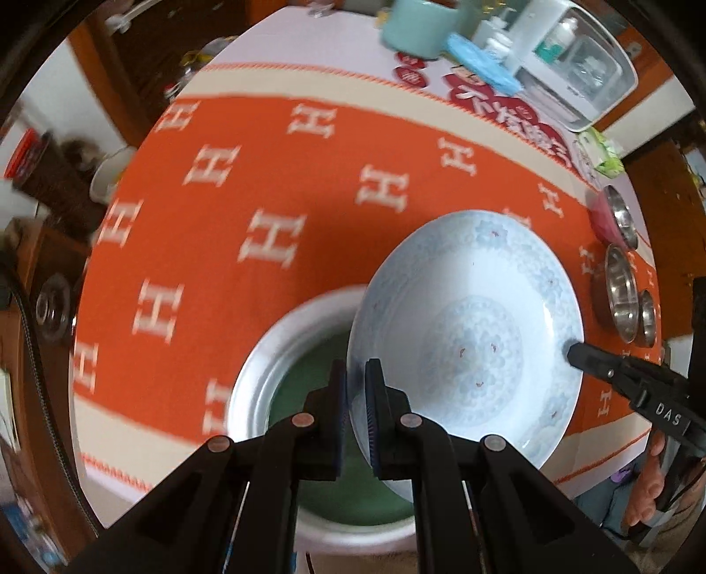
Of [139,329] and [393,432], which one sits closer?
[393,432]

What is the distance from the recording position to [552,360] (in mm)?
156

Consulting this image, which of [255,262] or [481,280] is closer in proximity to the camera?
[481,280]

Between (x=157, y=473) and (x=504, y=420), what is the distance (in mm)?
291

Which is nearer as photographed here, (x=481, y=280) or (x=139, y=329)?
(x=481, y=280)

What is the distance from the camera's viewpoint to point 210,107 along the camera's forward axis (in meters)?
0.232

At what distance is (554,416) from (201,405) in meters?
0.271

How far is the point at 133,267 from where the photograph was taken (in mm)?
190

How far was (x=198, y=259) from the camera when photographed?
0.204 m

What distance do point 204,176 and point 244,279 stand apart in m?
0.118

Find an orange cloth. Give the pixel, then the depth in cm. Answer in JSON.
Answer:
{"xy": [264, 186], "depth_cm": 22.6}

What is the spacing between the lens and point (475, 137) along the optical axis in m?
0.295

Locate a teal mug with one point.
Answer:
[414, 26]

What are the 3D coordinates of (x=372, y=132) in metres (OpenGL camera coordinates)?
(0.024, 0.185, -0.260)

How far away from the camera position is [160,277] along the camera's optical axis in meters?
0.194

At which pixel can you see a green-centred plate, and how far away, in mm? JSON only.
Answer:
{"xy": [274, 379], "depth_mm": 187}

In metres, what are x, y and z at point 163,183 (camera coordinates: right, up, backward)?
(-0.191, 0.117, -0.208)

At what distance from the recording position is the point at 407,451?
0.067 meters

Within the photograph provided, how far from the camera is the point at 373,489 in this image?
190 millimetres

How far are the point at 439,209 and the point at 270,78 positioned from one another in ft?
0.906
